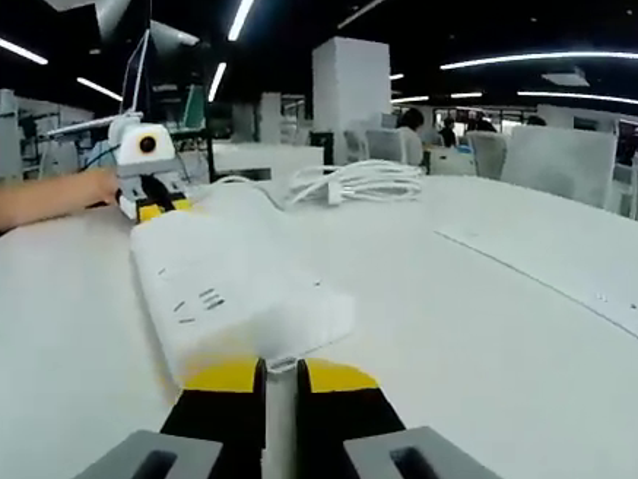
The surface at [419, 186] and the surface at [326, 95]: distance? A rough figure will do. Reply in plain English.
That's roughly 188 inches.
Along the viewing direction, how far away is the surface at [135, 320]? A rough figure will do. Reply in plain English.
The surface at [135, 320] sits about 6 inches away.
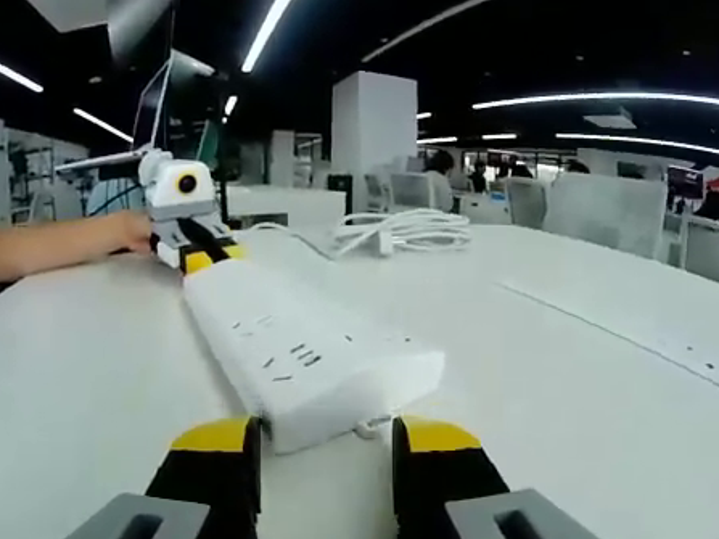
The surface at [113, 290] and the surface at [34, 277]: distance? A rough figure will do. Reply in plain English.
That's roughly 8 inches.
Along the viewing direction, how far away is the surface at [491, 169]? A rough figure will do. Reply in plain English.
The surface at [491, 169] sits about 206 inches away.
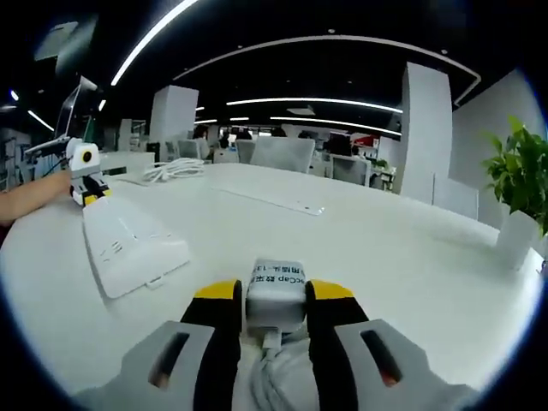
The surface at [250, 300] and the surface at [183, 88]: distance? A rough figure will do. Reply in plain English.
That's roughly 218 inches.
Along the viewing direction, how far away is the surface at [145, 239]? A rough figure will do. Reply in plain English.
The surface at [145, 239] sits about 5 inches away.
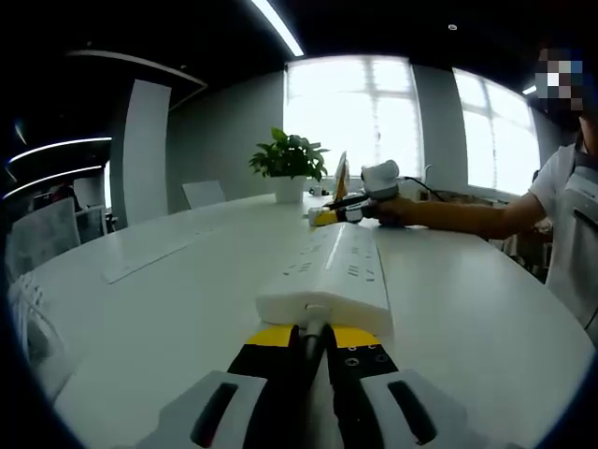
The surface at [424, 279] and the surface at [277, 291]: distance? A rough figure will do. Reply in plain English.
That's roughly 6 inches.
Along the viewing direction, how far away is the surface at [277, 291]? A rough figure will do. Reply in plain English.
The surface at [277, 291] sits about 5 inches away.
